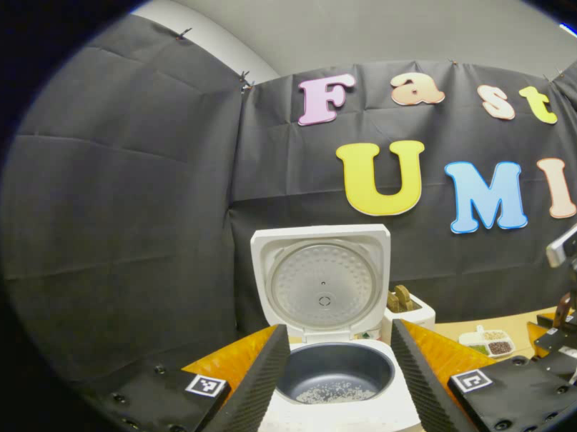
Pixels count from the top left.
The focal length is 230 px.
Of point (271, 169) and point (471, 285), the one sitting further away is point (271, 169).
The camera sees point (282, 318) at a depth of 450mm.
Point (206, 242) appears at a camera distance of 942mm.
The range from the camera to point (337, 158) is 943mm.
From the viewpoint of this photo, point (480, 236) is 654mm away.
